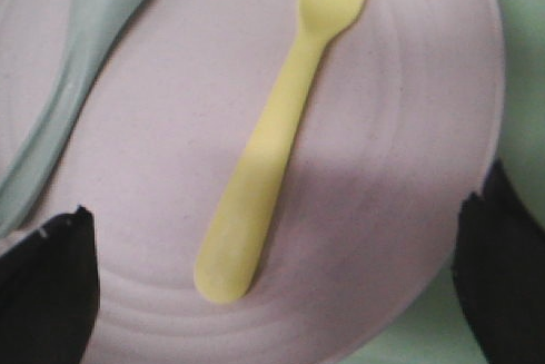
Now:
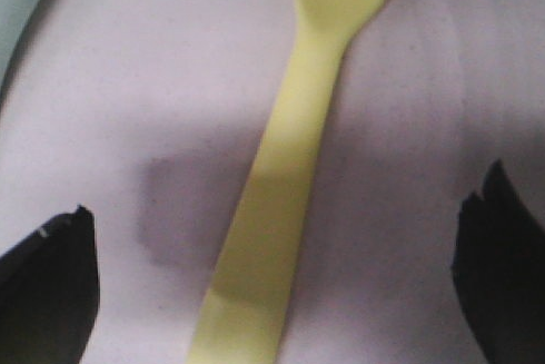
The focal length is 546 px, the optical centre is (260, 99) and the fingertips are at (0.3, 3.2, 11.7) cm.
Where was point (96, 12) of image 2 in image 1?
[171, 17]
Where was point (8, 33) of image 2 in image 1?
[115, 22]
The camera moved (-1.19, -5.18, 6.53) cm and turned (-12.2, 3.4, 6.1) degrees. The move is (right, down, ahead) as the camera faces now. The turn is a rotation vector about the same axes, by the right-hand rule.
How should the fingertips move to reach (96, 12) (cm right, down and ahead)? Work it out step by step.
Same point in image 1: (171, 17)
Lens distortion: small
With the camera's turn undone = (171, 17) rotated by (12.2, -3.4, -6.1) degrees = (116, -97)
Parallax in y = -97 − 12 = -109 px
Pixels from centre = -97 − 99 = -196 px
Depth = (focal length × move down − pixels from centre × move ahead) ÷ parallax = (546 × (-5.18) − (-196) × 6.53) ÷ (-109) = (-2828.28 − (-1279.88)) ÷ (-109) = -1548.4 ÷ (-109) = 14.2 cm
Right of the camera = (x − centre x) × depth ÷ focal length = (96 − 260) × 14.2 ÷ 546 = -4.3 cm
Down from the camera = (y − centre y) × depth ÷ focal length = (12 − 99) × 14.2 ÷ 546 = -2.3 cm
From the fingertips = (right, down, depth) − fingertips = (-4.3, -2.3, 14.2) − (0.3, 3.2, 11.7) = (-4.6, -5.5, 2.5) cm
Would closing now pinch that exact spot? no
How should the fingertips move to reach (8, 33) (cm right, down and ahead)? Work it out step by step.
Same point in image 1: (115, 22)
Lens distortion: small
With the camera's turn undone = (115, 22) rotated by (12.2, -3.4, -6.1) degrees = (57, -85)
Parallax in y = -85 − 33 = -118 px
Pixels from centre = -85 − 99 = -184 px
Depth = (focal length × move down − pixels from centre × move ahead) ÷ parallax = (546 × (-5.18) − (-184) × 6.53) ÷ (-118) = (-2828.28 − (-1201.52)) ÷ (-118) = -1626.76 ÷ (-118) = 13.8 cm
Right of the camera = (x − centre x) × depth ÷ focal length = (8 − 260) × 13.8 ÷ 546 = -6.4 cm
Down from the camera = (y − centre y) × depth ÷ focal length = (33 − 99) × 13.8 ÷ 546 = -1.7 cm
From the fingertips = (right, down, depth) − fingertips = (-6.4, -1.7, 13.8) − (0.3, 3.2, 11.7) = (-6.7, -4.9, 2.1) cm
Would closing now pinch that exact spot? no
